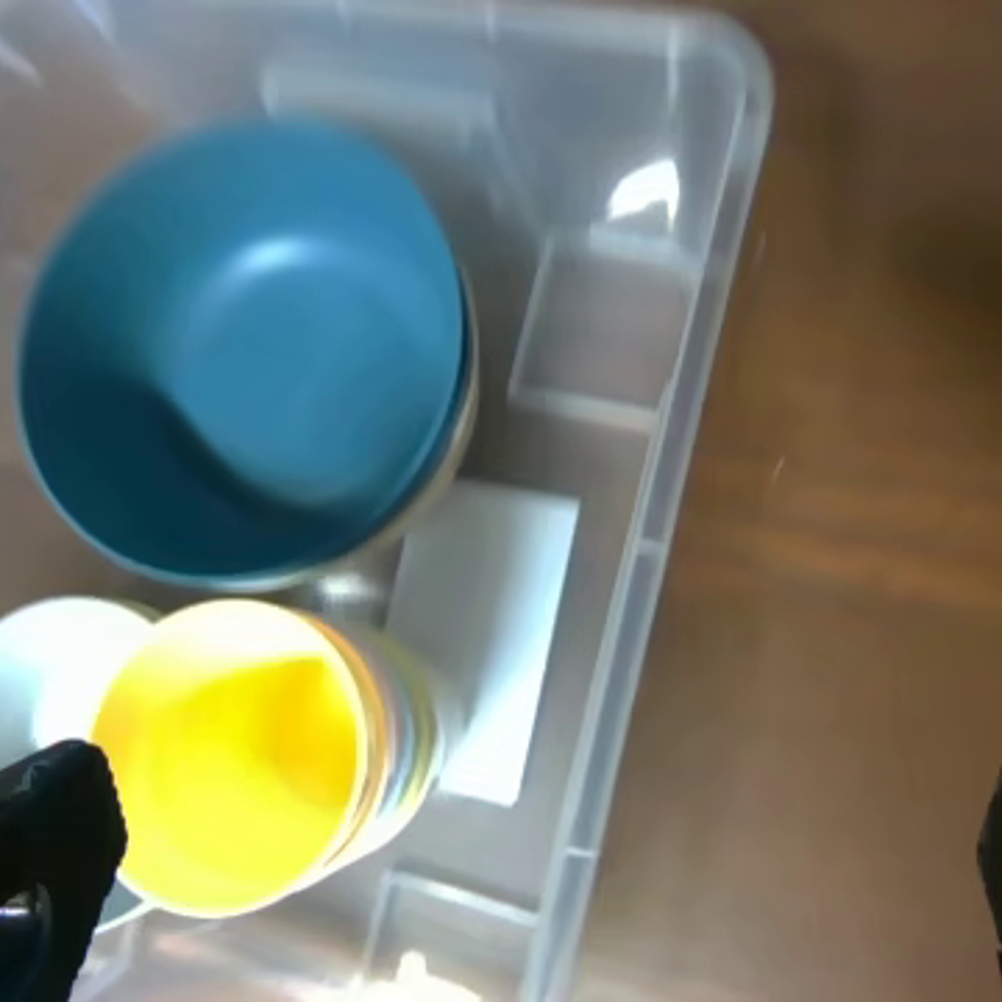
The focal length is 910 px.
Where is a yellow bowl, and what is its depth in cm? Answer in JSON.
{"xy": [232, 725], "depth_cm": 28.0}
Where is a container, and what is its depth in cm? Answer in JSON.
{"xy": [566, 115], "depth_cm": 29.6}
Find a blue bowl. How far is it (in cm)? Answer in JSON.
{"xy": [246, 338], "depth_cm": 37.8}
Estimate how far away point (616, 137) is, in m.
0.30
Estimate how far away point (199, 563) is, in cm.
32.8
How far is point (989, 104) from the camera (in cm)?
37.9
